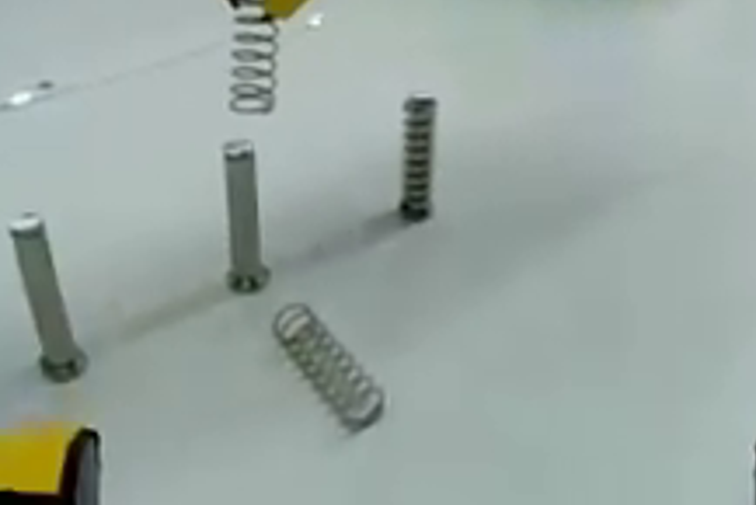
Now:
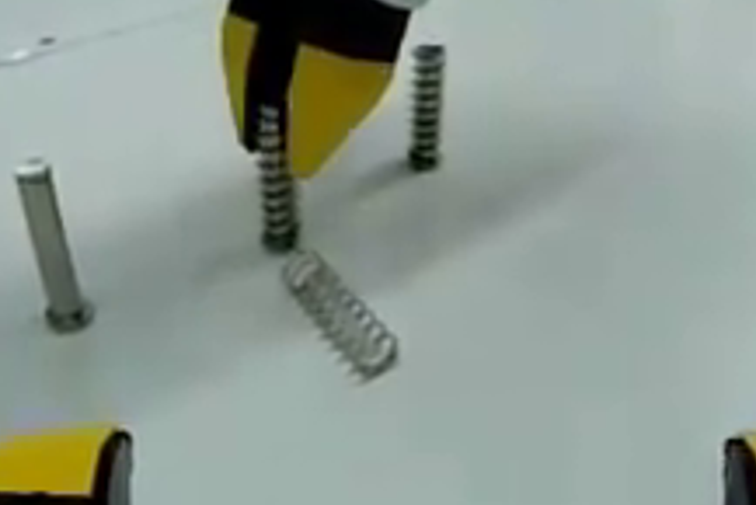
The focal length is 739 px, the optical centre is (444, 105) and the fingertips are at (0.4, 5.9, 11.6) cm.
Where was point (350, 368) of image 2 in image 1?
[338, 420]
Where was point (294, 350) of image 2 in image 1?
[284, 402]
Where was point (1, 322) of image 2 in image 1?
out of view
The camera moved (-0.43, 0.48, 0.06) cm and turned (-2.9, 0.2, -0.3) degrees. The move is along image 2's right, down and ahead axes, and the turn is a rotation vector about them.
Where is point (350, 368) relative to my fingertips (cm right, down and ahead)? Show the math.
Same point in image 1: (338, 420)
Lens distortion: too large to triangulate
Depth by eye ≈ 21.1 cm
Right of the camera ≈ -2.8 cm
Down from the camera ≈ 7.9 cm
Offset = (right, down, depth) − fingertips = (-2.8, 7.9, 21.1) − (0.4, 5.9, 11.6) = (-3.2, 2.0, 9.5) cm
Between the fingers? no
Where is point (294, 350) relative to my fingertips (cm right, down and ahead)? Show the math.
Same point in image 1: (284, 402)
Lens distortion: too large to triangulate
Depth by eye ≈ 21.6 cm
Right of the camera ≈ -4.6 cm
Down from the camera ≈ 7.5 cm
Offset = (right, down, depth) − fingertips = (-4.6, 7.5, 21.6) − (0.4, 5.9, 11.6) = (-5.0, 1.6, 10.0) cm
Between the fingers? no
